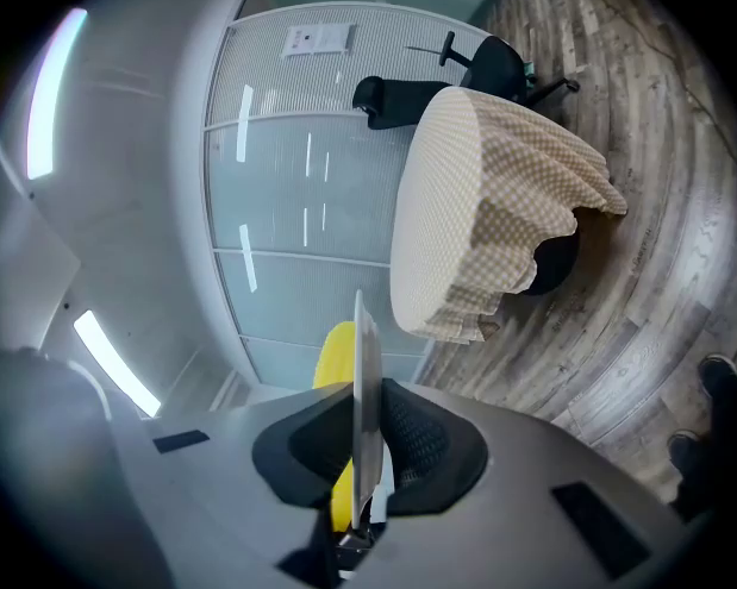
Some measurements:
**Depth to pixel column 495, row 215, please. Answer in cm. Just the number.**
27.5

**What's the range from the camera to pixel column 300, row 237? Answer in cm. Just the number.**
133.0

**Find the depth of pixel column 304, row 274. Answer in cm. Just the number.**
149.1

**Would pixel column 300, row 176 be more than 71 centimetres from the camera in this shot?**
yes

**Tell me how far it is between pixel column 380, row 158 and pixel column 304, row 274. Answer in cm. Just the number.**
107.4

